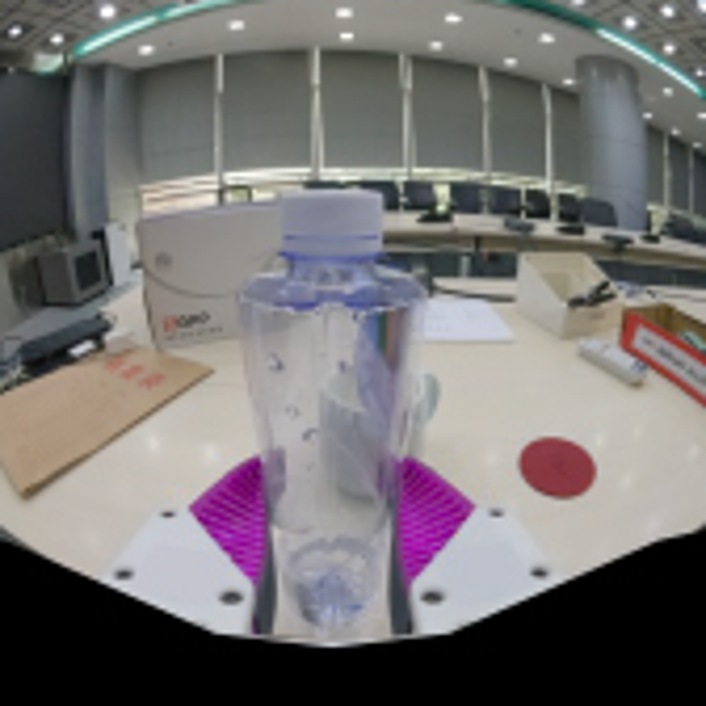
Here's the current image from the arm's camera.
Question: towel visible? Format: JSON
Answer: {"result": false}

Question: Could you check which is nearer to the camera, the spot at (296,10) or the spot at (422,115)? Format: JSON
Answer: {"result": "spot at (296,10)"}

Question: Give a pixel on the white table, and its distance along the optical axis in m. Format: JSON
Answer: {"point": [493, 413], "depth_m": 0.4}

